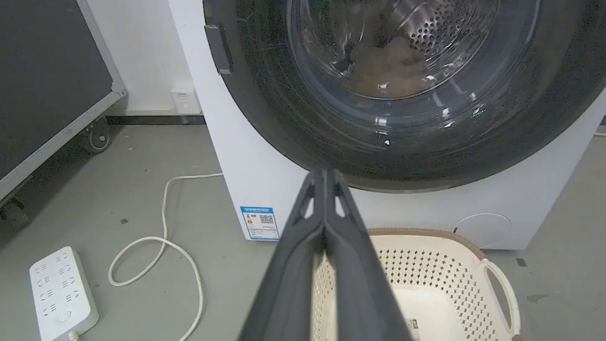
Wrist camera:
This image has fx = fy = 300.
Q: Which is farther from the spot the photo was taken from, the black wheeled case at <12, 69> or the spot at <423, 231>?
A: the black wheeled case at <12, 69>
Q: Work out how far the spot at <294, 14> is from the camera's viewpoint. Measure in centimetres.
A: 39.3 centimetres
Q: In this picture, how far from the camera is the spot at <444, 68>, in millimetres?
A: 421 millimetres
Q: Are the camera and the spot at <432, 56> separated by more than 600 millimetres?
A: no
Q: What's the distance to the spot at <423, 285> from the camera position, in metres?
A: 0.580 metres
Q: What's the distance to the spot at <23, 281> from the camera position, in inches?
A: 29.2 inches
